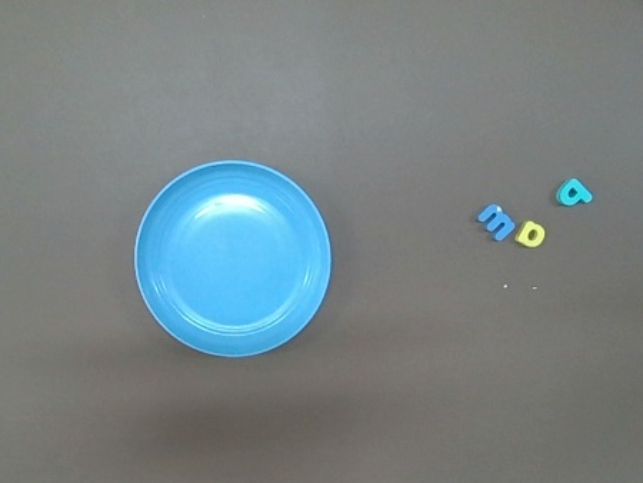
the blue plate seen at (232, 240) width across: 197 millimetres
